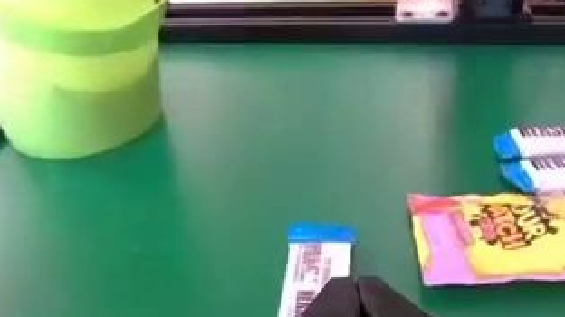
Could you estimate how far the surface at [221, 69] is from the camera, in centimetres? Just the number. 50.9
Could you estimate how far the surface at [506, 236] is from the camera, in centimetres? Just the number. 27.6
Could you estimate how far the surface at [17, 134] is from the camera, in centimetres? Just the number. 39.7
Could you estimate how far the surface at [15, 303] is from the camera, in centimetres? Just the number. 27.9
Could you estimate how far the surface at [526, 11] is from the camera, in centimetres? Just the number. 50.5
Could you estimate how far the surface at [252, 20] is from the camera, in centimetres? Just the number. 56.5
